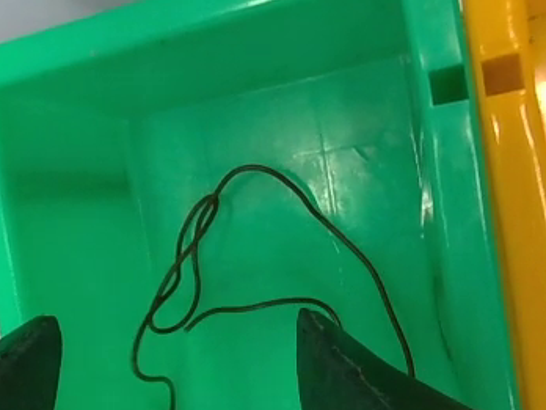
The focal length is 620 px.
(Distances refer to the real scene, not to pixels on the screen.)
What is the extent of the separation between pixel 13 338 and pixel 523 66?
0.113 metres

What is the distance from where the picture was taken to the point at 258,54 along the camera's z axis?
0.563 feet

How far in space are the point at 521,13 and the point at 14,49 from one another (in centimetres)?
11.4

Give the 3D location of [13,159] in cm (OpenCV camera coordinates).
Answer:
(-6.9, -1.2, 15.8)

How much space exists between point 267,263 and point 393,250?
0.042 m

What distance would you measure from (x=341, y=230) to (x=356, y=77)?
0.050 metres

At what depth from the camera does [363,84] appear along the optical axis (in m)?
0.209

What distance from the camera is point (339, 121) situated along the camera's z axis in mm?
211

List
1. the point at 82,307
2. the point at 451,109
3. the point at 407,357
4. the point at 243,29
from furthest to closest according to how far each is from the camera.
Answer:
the point at 407,357 > the point at 82,307 > the point at 243,29 > the point at 451,109

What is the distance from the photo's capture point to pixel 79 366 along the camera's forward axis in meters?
0.171

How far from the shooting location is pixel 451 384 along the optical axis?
20.3 centimetres

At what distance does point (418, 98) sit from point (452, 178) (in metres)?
0.018

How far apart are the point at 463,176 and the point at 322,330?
42 mm

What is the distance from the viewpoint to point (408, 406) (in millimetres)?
90

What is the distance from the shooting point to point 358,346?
0.120 m

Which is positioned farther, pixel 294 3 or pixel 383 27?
pixel 383 27

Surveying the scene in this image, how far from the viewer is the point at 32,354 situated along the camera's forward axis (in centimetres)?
11.8

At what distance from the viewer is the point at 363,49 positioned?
19.0 cm

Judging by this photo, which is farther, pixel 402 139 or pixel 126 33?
pixel 402 139

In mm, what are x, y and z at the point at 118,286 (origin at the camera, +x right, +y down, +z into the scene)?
(-51, 27, 199)

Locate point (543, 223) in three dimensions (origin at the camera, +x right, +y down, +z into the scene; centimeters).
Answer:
(5.1, 0.4, 12.4)

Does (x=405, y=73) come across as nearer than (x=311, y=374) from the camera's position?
No

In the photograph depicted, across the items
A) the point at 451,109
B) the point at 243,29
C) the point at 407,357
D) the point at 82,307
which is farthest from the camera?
the point at 407,357
